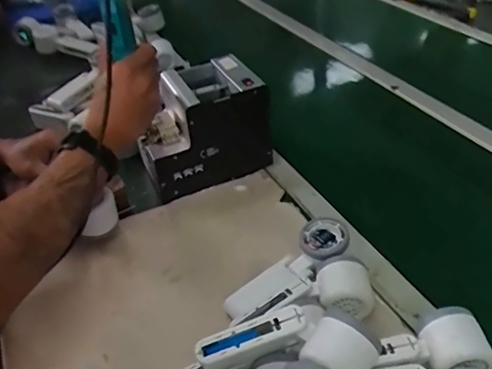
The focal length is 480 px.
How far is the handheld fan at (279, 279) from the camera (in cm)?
56.2
